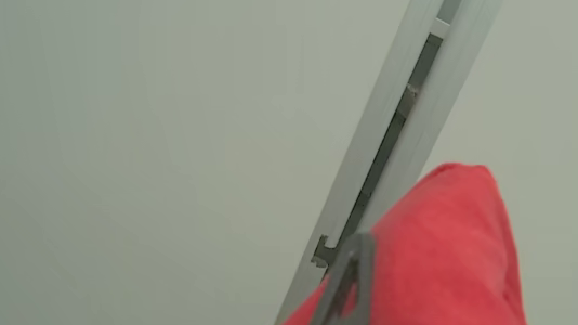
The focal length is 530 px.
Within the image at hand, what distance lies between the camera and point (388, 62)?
0.548 metres

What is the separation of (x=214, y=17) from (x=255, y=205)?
0.622ft

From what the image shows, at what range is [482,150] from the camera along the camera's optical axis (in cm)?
57.9

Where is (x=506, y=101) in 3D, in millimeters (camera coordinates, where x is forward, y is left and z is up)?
(568, -240, 68)

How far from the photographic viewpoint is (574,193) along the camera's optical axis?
606 mm

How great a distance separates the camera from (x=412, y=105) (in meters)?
0.568

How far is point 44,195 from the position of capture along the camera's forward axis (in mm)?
544

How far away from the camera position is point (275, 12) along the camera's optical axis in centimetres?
52.4

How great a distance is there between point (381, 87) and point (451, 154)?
111 mm

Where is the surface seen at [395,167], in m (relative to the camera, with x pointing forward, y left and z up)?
(0.580, -0.119, -0.006)

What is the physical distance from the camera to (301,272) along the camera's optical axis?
59.6 cm

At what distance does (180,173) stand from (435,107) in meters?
0.276

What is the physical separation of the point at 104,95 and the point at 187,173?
0.104 meters

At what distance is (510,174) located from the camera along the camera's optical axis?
0.590 m

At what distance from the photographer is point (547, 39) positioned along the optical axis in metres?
0.555

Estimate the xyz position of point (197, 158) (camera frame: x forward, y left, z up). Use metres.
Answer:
(0.551, 0.090, 0.003)

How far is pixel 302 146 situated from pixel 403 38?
152 millimetres

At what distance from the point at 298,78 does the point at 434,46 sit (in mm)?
149
